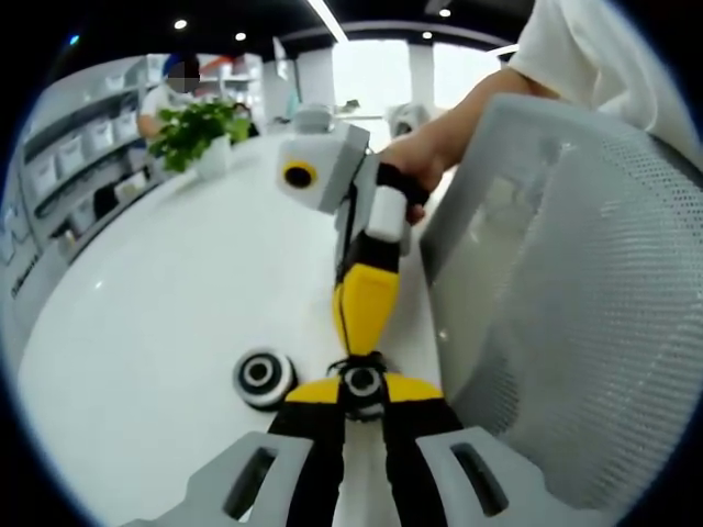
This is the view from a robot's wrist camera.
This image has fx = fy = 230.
**The spot at pixel (268,425) and the spot at pixel (264,328): which of them is farther from the lens? Tell me briefly.**
The spot at pixel (264,328), by depth.

**Any idea how far the spot at pixel (265,407) is from the spot at pixel (297,306)? Tell me briefly.**
Somewhere around 9.3 centimeters.

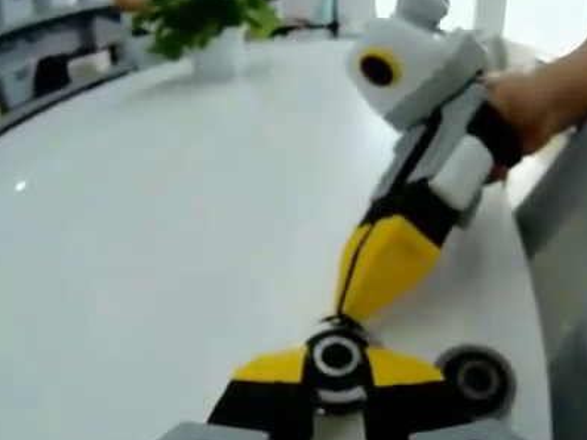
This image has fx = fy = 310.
**The spot at pixel (206,67) and the spot at pixel (107,61): which of them is farther from the lens? Tell me briefly.**
The spot at pixel (107,61), by depth.

**Any idea how far the spot at pixel (107,61) is from the spot at pixel (248,261)? Tell me briefly.**
Somewhere around 258.9 centimeters.

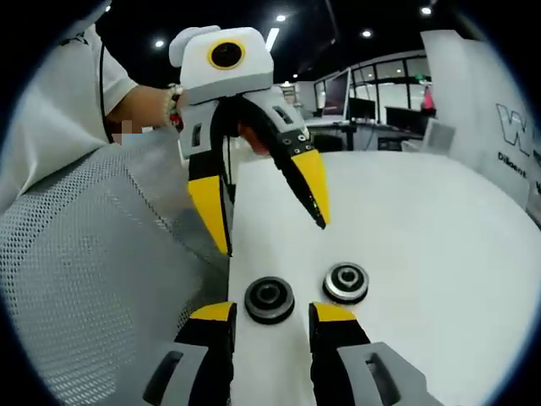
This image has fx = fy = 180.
**The spot at pixel (379,326) and the spot at pixel (357,108): which of them is farther from the lens? Tell me briefly.**
The spot at pixel (357,108), by depth.

**Any idea how far the spot at pixel (357,108) is from the spot at pixel (238,217)? Tell me briefly.**
Somewhere around 258.2 centimeters.

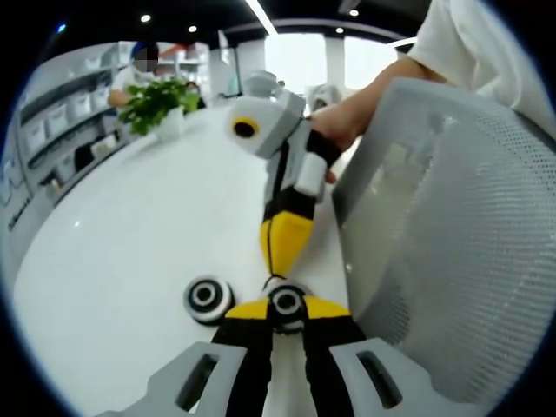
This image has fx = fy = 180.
**The spot at pixel (147,234) and the spot at pixel (236,274): which of them is farther from the lens? Tell me briefly.**
The spot at pixel (147,234), by depth.

**Any idea how far the spot at pixel (136,307) is from the spot at pixel (196,132)? Tell me briefly.**
Somewhere around 71.0 centimeters.

